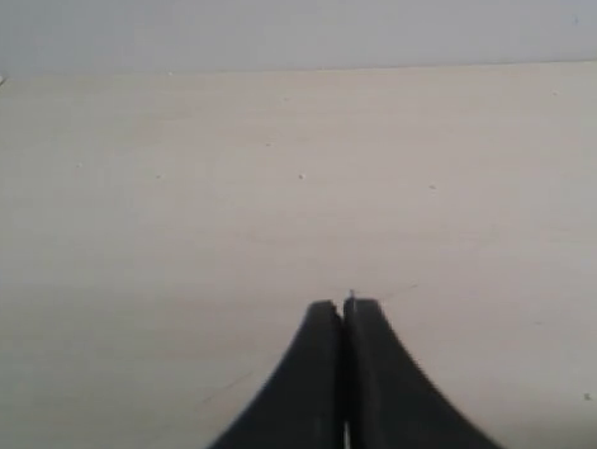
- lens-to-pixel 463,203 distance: 46.4cm
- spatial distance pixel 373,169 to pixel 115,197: 20.7cm
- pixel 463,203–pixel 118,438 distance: 28.0cm
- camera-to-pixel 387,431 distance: 7.5cm
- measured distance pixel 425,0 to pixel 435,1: 1.1cm
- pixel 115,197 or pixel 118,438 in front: Pixel 118,438
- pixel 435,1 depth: 61.9cm
